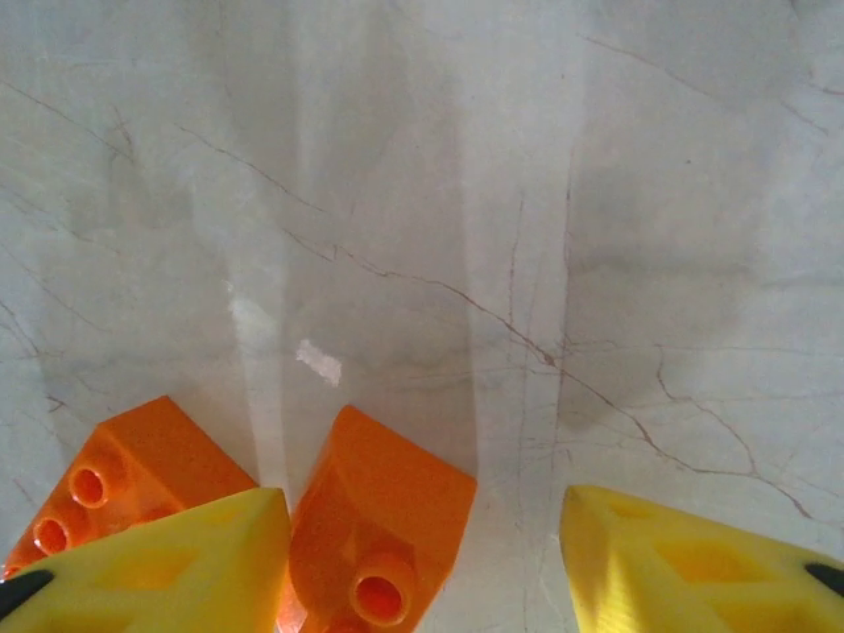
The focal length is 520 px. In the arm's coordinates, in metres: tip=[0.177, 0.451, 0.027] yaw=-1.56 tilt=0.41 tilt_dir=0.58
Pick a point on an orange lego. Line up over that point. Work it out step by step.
Orange lego: pixel (383, 522)
Going straight down, the gripper lands at: (424, 513)
Offset right in the image ≈ -0.005 m
Offset up in the image ≈ 0.002 m
Image right, in the arm's axes = (cos(yaw), sin(yaw)) = (cos(-1.56), sin(-1.56)) = (0.011, -1.000)
Image up, in the arm's axes = (-sin(yaw), cos(yaw)) = (1.000, 0.011)
Move = offset right * image right + offset up * image up = -0.005 * (0.011, -1.000) + 0.002 * (1.000, 0.011) = (0.002, 0.005) m
Goal = tip + move = (0.177, 0.451) + (0.002, 0.005) = (0.179, 0.456) m
Distance to move = sqrt(0.002^2 + 0.005^2) = 0.005 m
Lined up before moving (within 0.02 m)? 0.005 < 0.02, so yes
